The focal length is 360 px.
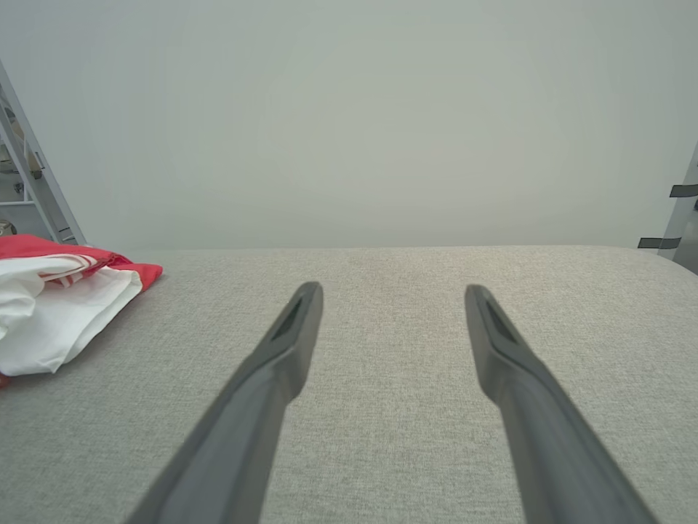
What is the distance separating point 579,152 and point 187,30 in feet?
2.048

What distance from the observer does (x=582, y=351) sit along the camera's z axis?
261 millimetres

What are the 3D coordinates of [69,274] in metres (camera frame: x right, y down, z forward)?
(-0.231, 0.011, 0.310)

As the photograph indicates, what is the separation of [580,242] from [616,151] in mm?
157

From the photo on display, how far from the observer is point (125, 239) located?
811mm

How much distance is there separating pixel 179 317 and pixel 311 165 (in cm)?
36.3

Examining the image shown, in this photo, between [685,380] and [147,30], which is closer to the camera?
[685,380]

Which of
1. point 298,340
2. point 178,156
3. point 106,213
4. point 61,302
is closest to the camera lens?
point 298,340

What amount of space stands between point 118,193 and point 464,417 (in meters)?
0.787

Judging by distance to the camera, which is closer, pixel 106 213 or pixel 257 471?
pixel 257 471

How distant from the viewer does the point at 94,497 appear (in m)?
0.206

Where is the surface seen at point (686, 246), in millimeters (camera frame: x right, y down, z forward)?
(1148, -53, 1089)

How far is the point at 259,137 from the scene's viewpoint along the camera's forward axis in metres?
0.614

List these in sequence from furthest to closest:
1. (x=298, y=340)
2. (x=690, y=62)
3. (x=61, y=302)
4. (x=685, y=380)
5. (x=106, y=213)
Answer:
(x=106, y=213) → (x=690, y=62) → (x=61, y=302) → (x=685, y=380) → (x=298, y=340)

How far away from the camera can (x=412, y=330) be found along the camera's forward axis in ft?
0.975

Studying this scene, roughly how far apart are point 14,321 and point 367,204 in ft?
1.561

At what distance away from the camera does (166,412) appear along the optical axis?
0.249 m

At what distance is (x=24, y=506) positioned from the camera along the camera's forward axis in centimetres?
20.5

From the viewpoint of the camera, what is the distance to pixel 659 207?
1.700 ft

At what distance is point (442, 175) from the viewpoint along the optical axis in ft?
1.880

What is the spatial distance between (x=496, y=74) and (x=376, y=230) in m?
0.311

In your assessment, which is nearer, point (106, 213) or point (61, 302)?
point (61, 302)

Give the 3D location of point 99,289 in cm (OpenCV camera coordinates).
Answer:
(-22.6, 2.5, 33.9)
